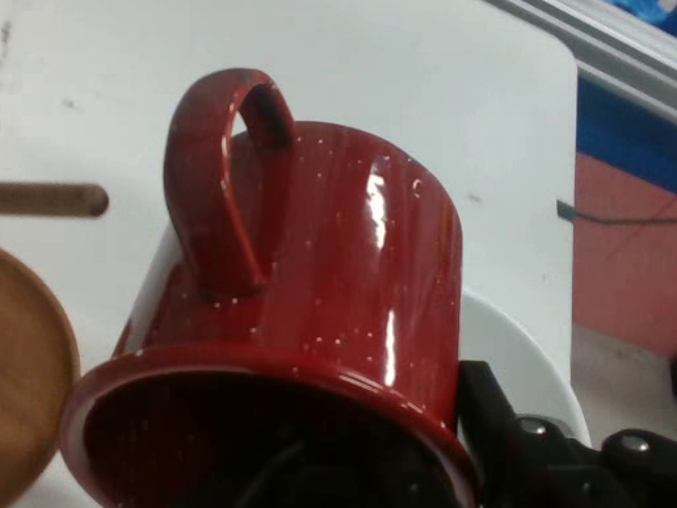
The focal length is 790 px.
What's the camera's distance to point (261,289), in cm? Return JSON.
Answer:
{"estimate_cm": 13.3}
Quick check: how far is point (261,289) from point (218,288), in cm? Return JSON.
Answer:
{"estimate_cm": 0.7}
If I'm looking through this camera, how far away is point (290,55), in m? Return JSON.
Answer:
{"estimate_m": 0.554}
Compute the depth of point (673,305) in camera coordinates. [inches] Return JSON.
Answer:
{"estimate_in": 52.7}
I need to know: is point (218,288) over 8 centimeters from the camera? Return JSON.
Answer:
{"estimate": true}
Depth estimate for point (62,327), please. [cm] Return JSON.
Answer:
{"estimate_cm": 35.1}
